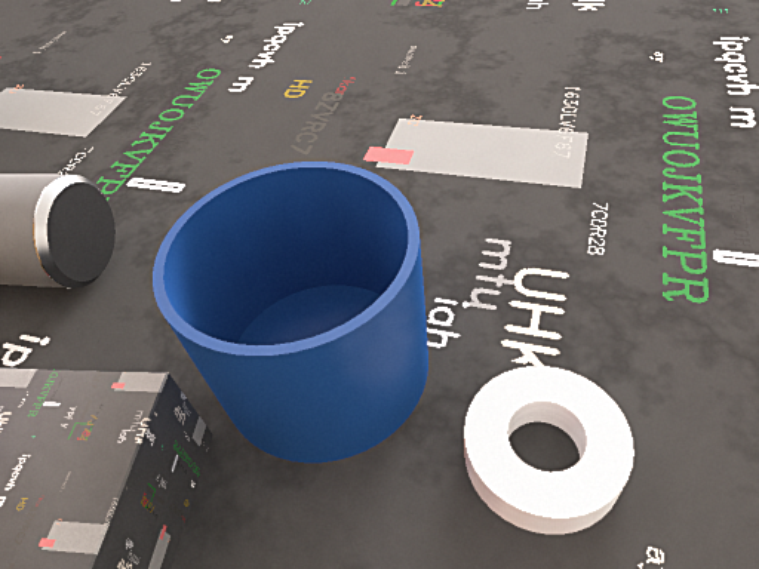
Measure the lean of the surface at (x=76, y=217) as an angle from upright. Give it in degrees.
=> 0
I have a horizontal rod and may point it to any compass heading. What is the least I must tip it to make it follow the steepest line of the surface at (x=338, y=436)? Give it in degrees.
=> 89
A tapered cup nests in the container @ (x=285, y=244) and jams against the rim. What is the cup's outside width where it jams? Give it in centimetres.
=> 9.9
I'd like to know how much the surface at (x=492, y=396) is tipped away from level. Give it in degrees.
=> 0
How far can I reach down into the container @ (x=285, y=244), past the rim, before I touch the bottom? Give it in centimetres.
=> 8.2
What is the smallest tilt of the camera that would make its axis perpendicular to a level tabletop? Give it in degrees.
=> 42
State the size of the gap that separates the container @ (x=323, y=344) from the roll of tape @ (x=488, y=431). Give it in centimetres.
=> 2.7
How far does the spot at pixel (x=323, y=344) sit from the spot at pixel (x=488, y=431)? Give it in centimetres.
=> 8.9
